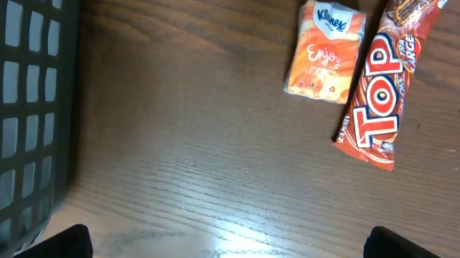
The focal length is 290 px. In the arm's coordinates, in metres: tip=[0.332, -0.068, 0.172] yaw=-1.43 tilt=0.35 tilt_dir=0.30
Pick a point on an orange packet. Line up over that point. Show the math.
Orange packet: at (331, 23)
Where the gripper would land: (236, 154)
Error right in the picture ≈ 0.074 m
Error up in the picture ≈ 0.112 m
Picture right, in the arm's axes = (cos(yaw), sin(yaw)) = (cos(-1.43), sin(-1.43)) = (0.140, -0.990)
Picture up, in the arm's axes = (-sin(yaw), cos(yaw)) = (0.990, 0.140)
Move = error right * picture right + error up * picture up = 0.074 * (0.140, -0.990) + 0.112 * (0.990, 0.140) = (0.121, -0.058) m
Target = tip + move = (0.332, -0.068) + (0.121, -0.058) = (0.453, -0.126) m
Distance to move = sqrt(0.121^2 + (-0.058)^2) = 0.134 m
Already lined up (within 0.02 m)? 0.134 >= 0.02, so no
